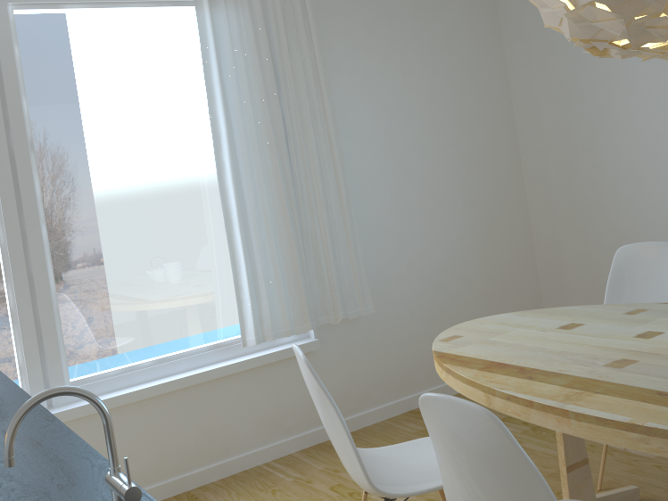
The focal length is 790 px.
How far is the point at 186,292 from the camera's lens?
4005mm

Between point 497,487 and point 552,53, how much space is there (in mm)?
3584

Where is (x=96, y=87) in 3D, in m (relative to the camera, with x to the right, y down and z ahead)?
(-1.15, -0.78, 3.75)

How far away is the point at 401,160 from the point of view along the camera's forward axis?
4586mm

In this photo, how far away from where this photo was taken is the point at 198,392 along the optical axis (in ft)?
12.9

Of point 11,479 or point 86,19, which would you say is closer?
point 11,479

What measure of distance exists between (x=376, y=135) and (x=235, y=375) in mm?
1555

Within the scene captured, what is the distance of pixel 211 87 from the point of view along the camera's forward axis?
12.9ft

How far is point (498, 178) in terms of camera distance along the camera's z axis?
16.3ft

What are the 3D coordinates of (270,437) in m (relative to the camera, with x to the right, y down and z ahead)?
(-0.33, 0.95, 4.15)

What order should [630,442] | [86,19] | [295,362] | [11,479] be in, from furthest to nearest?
1. [295,362]
2. [86,19]
3. [630,442]
4. [11,479]

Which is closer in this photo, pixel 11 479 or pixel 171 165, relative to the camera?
pixel 11 479

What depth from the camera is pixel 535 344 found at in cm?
272

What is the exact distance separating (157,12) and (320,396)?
2416 mm

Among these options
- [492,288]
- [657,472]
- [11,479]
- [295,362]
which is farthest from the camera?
[492,288]

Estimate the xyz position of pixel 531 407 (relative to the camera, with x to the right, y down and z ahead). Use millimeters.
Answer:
(527, 417, 2160)

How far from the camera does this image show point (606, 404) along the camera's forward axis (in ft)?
6.68

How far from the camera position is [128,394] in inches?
146

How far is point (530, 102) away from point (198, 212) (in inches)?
88.6

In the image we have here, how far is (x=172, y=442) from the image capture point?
3.88 m

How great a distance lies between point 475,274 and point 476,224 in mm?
306

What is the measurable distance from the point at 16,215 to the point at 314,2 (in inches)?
74.9
